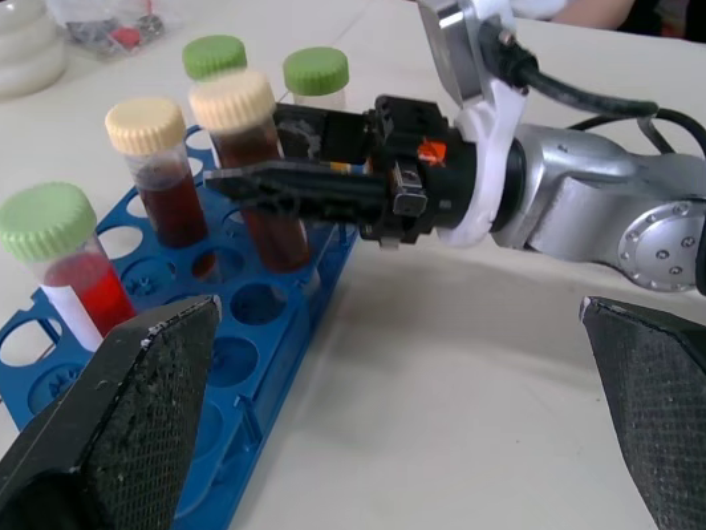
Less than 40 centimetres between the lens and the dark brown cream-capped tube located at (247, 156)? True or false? true
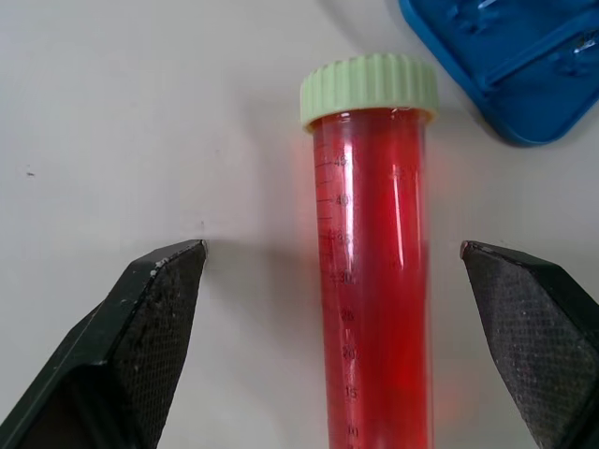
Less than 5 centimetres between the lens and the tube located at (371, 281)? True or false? false
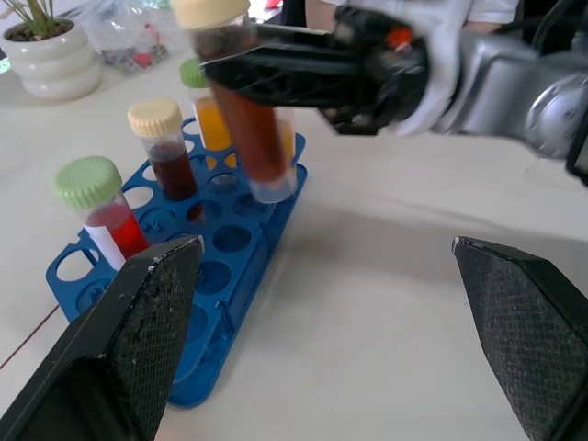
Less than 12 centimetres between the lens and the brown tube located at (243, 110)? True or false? false
